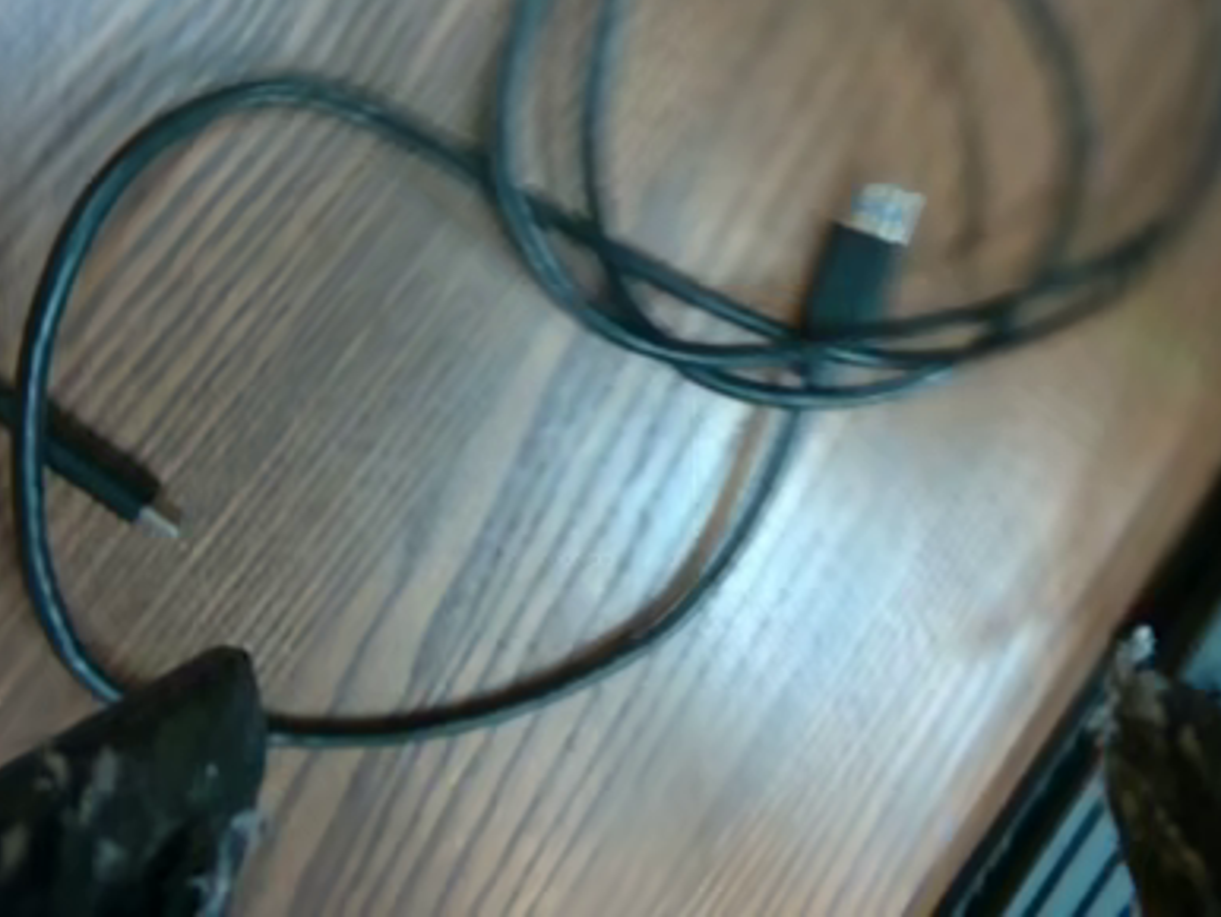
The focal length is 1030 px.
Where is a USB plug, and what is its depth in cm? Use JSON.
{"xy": [865, 257], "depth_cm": 24.0}
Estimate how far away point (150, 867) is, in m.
0.079
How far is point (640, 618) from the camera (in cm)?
24.0
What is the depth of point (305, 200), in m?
0.189
